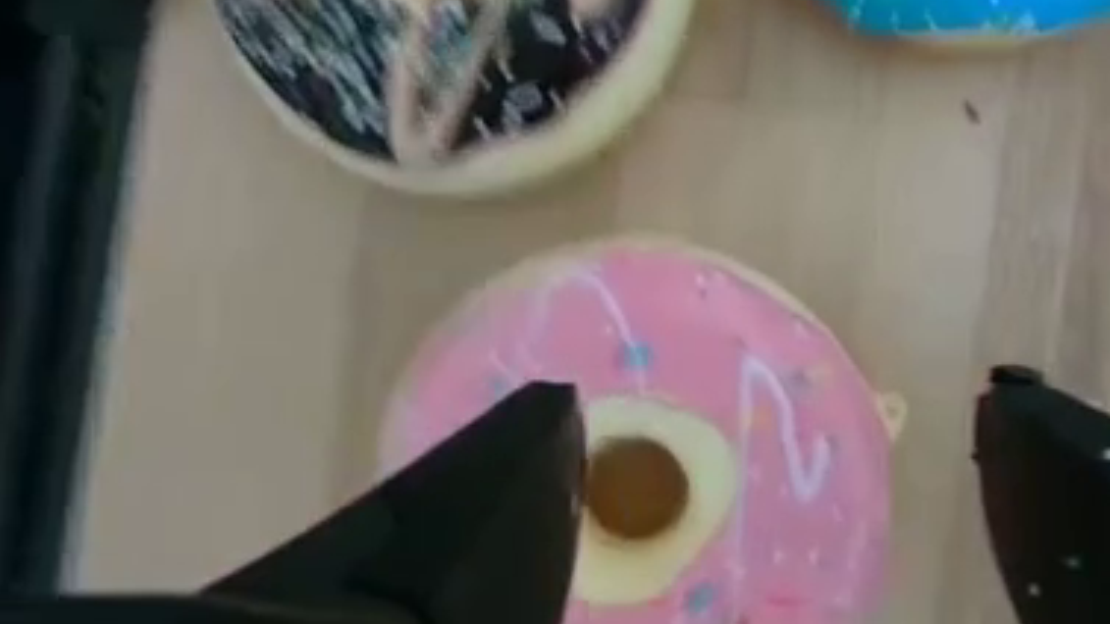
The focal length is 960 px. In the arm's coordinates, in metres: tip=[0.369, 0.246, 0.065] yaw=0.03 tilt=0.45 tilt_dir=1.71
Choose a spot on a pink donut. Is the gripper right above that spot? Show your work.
Pink donut: pixel (640, 484)
Spot straight below the gripper: (770, 383)
Offset right in the image: about -0.021 m
Offset up in the image: about -0.016 m
Image right, in the arm's axes = (cos(yaw), sin(yaw)) = (cos(0.03), sin(0.03)) = (1.000, 0.030)
Image up, in the arm's axes = (-sin(yaw), cos(yaw)) = (-0.030, 1.000)
Move = offset right * image right + offset up * image up = -0.021 * (1.000, 0.030) + (-0.016) * (-0.030, 1.000) = (-0.021, -0.017) m
New position = tip + move = (0.369, 0.246) + (-0.021, -0.017) = (0.348, 0.229) m
Length of the move = sqrt((-0.021)^2 + (-0.017)^2) = 0.027 m
Lined up (within 0.02 m)? 0.027 >= 0.02, so no
